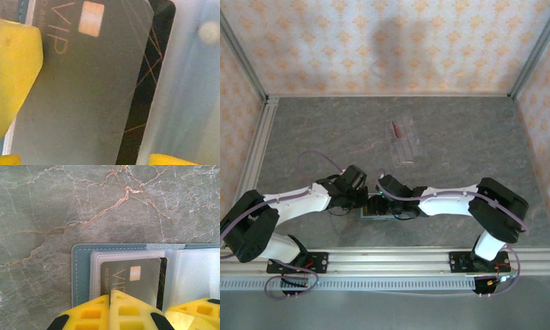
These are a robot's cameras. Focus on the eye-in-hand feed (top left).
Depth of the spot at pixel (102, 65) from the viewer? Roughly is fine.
101 millimeters
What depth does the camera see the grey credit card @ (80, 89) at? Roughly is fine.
107 millimeters
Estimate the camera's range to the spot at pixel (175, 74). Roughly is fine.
91 millimeters
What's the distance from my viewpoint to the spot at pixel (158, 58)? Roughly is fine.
92 millimeters
